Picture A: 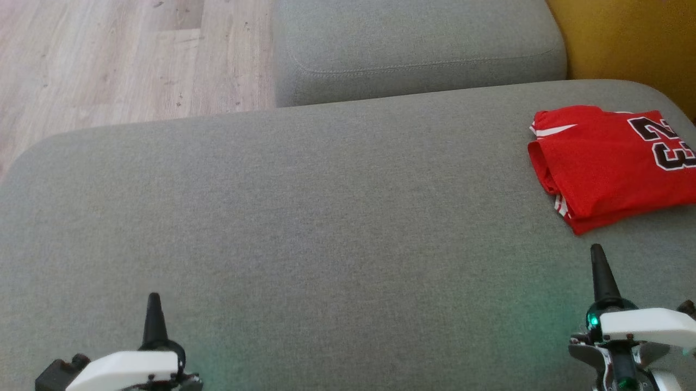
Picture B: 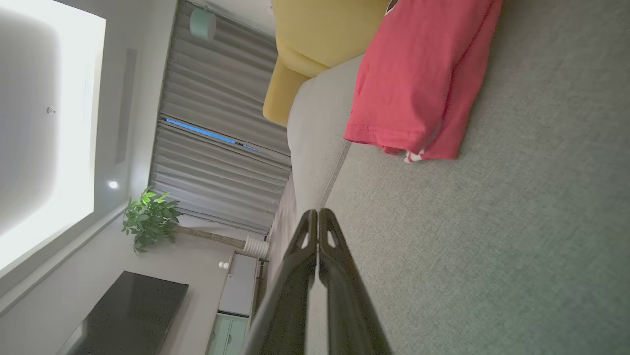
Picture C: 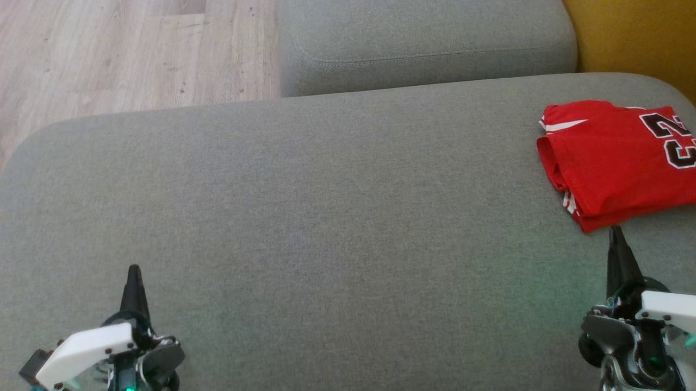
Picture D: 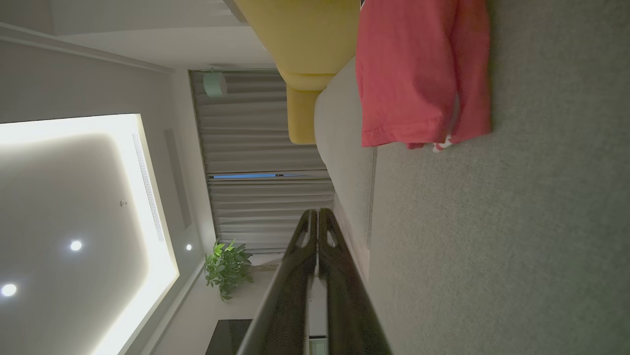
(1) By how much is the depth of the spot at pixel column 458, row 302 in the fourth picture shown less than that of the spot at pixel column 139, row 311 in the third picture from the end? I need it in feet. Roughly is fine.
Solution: 7 ft
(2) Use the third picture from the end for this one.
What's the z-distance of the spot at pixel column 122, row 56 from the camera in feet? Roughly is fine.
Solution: 9 ft
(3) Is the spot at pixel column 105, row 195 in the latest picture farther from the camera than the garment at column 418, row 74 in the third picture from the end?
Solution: yep
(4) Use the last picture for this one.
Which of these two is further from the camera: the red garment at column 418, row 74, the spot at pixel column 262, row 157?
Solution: the spot at pixel column 262, row 157
